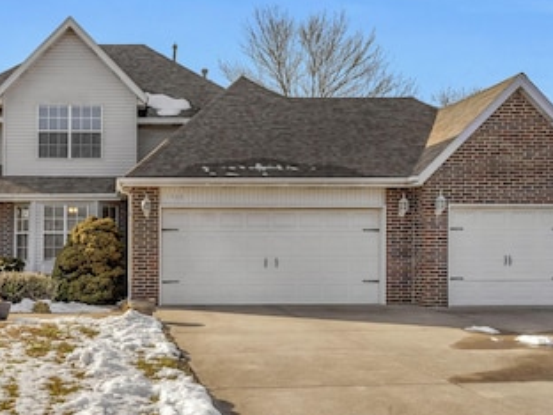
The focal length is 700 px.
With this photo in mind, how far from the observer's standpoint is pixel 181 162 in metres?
15.8

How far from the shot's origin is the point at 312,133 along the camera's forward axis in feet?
58.3

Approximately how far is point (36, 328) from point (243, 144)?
23.0ft

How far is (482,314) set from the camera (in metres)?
15.3

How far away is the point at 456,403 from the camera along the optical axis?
304 inches

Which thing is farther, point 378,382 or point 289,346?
point 289,346

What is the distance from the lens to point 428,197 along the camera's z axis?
16148 millimetres

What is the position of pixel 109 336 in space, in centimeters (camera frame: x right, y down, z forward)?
(-266, 205, 1098)

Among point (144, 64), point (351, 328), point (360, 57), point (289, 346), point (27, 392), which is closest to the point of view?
point (27, 392)

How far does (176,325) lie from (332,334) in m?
2.79

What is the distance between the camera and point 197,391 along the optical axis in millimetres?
7508

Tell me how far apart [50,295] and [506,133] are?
10.9m

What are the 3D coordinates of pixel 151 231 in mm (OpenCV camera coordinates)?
(-2771, 532, 15391)

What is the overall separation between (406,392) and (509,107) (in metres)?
9.93

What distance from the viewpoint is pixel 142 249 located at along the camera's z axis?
1538 centimetres

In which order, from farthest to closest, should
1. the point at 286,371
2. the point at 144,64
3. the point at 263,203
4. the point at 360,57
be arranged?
1. the point at 360,57
2. the point at 144,64
3. the point at 263,203
4. the point at 286,371

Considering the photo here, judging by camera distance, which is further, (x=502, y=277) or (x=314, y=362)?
(x=502, y=277)

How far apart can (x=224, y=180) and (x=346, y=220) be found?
299 centimetres

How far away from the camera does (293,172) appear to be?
1592 cm

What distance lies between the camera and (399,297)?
1637 cm

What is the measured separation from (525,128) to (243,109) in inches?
258

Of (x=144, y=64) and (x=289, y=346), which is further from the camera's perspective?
(x=144, y=64)

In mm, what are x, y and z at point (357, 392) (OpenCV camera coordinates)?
(857, 2036, 8050)
